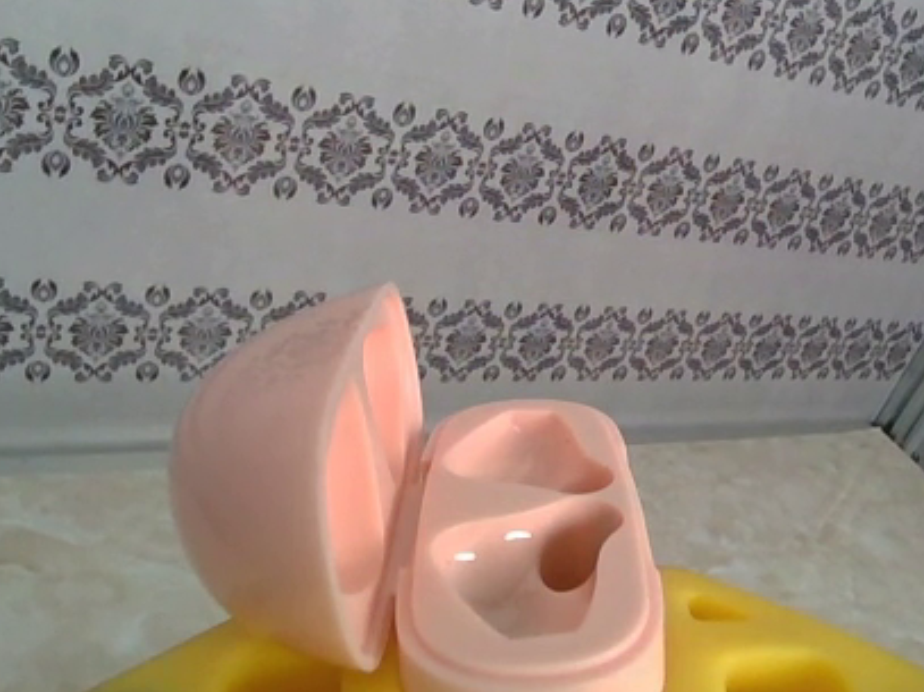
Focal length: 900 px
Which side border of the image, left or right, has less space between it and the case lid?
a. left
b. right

a

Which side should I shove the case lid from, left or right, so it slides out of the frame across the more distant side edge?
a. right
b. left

b

